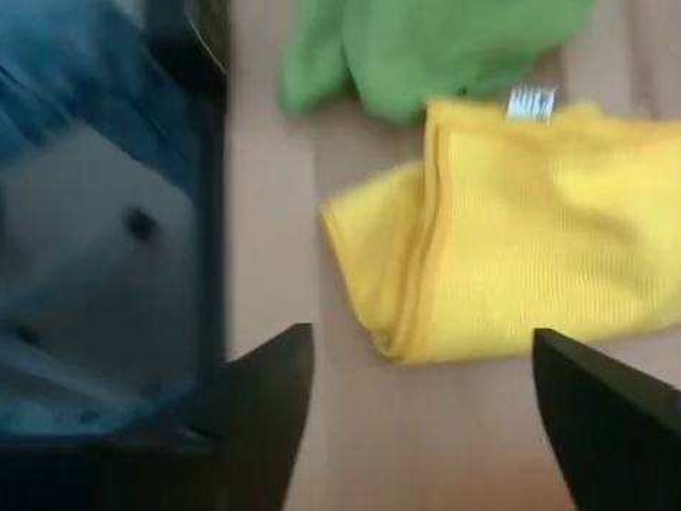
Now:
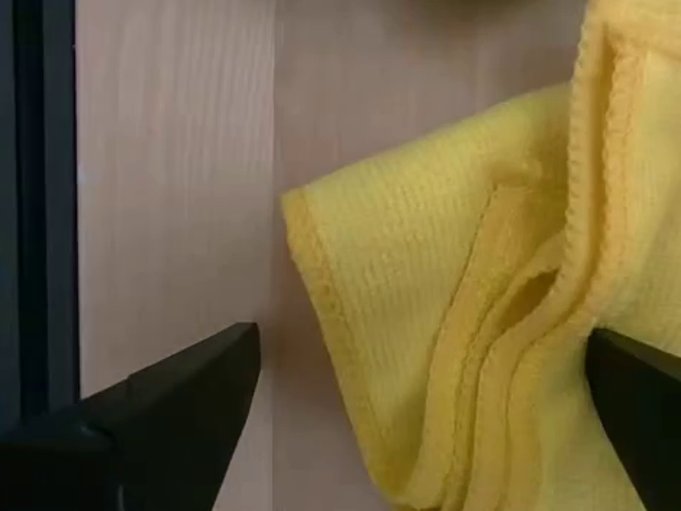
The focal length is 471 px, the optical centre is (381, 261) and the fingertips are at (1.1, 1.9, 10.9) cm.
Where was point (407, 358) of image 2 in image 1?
[373, 272]
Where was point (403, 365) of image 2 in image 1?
[372, 275]
